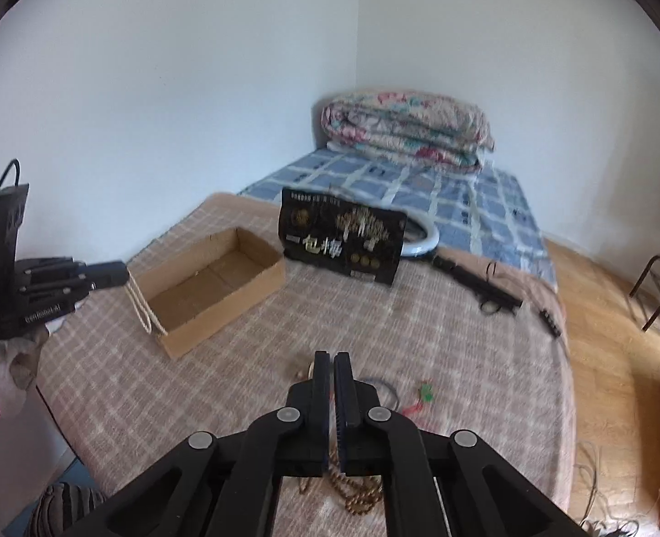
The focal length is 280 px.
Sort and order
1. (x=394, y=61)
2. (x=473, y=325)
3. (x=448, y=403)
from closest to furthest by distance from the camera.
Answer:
1. (x=448, y=403)
2. (x=473, y=325)
3. (x=394, y=61)

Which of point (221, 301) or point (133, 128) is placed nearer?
point (221, 301)

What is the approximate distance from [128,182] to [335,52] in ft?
3.785

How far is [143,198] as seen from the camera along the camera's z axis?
565 millimetres

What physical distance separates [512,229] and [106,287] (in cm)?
101.3

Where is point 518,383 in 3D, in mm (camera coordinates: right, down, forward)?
(306, 180, 351)

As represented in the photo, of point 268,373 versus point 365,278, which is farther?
point 365,278

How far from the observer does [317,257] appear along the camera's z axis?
545mm

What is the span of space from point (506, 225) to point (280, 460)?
0.979 meters

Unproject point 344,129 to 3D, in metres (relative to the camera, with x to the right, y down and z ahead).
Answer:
(0.064, -0.614, 1.138)

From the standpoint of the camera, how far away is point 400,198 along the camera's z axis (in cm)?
87.0

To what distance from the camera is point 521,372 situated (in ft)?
1.203

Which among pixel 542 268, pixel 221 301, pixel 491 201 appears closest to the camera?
pixel 221 301

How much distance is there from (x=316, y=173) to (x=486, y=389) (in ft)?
2.986

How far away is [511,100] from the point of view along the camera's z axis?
1079 millimetres

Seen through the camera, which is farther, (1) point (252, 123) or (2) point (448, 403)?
(1) point (252, 123)

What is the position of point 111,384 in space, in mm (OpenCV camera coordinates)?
(-359, 183, 326)

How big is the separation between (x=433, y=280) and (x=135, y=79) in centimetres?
78.9

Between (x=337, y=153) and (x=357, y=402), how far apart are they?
1.276 metres

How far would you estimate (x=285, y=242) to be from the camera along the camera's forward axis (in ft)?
1.813

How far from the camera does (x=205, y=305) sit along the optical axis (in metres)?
0.463

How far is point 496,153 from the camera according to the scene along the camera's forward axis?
51.25 inches

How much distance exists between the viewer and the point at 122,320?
0.426 m
